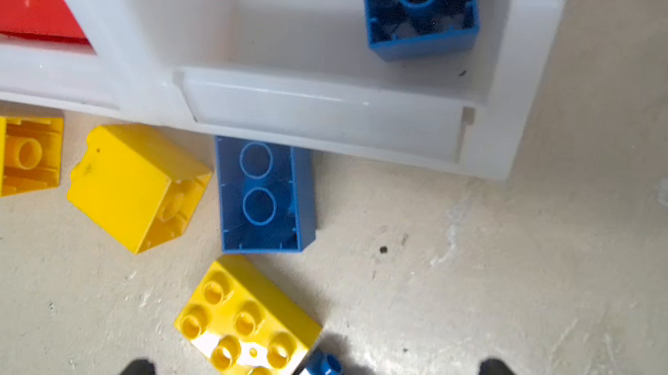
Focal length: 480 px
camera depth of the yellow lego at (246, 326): 7.2 in.
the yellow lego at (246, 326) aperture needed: 1.8 in.
